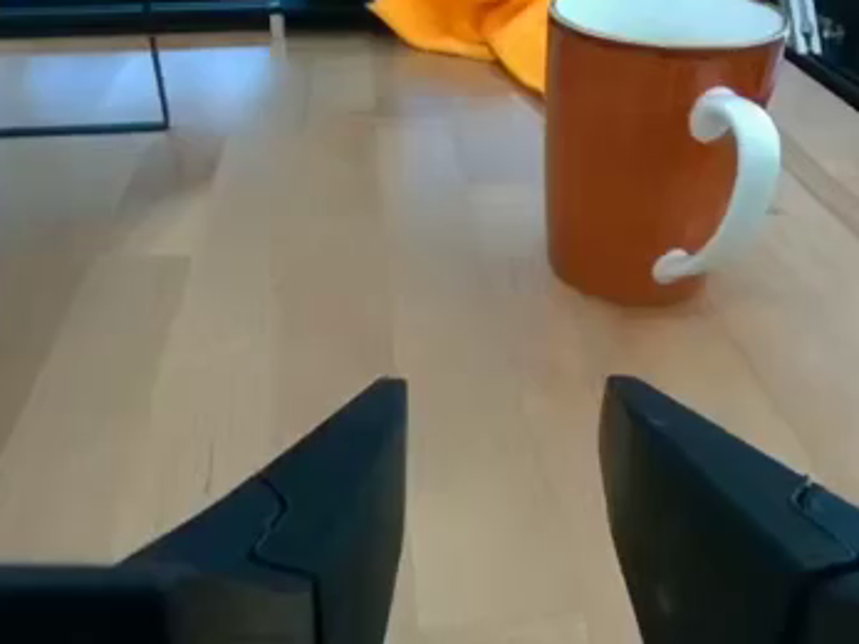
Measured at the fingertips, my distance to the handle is 20.5 centimetres.
